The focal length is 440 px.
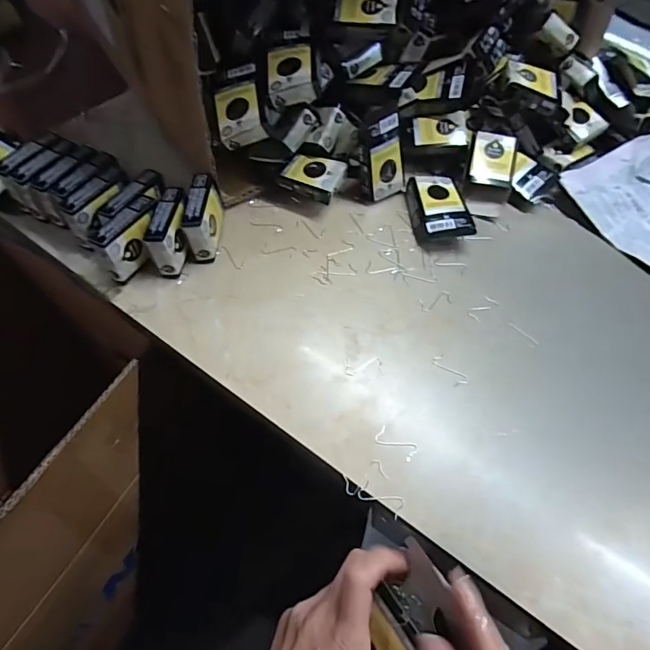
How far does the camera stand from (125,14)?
1.508 ft

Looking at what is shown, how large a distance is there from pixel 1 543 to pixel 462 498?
384 millimetres

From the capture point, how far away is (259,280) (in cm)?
45.3

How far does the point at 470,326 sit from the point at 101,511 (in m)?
0.44

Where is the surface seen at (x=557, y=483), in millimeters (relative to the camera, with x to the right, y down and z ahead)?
(195, 133, 365)

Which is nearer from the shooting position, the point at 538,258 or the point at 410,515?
the point at 410,515

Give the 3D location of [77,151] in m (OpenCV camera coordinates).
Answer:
(-0.254, -0.178, 0.447)

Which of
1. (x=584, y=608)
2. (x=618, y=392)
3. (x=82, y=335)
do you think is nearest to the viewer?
(x=584, y=608)

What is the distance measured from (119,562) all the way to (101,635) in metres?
0.12

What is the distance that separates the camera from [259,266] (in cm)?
46.0

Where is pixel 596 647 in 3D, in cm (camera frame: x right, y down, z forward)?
(18.7, 22.3, 30.1)

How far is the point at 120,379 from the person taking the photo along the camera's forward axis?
423mm

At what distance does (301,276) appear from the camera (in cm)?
45.9

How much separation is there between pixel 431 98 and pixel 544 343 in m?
0.32

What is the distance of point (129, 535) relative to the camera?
55.1 centimetres

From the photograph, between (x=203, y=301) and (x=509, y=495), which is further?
(x=203, y=301)

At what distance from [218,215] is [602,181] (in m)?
0.47

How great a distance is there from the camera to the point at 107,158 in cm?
45.1

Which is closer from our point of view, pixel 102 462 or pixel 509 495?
pixel 509 495

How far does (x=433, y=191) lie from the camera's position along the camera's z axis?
0.51m

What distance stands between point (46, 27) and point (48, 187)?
16.74 inches

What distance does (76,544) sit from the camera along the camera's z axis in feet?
1.51

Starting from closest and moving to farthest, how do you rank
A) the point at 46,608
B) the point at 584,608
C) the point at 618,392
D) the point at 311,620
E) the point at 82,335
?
the point at 311,620 → the point at 584,608 → the point at 618,392 → the point at 46,608 → the point at 82,335
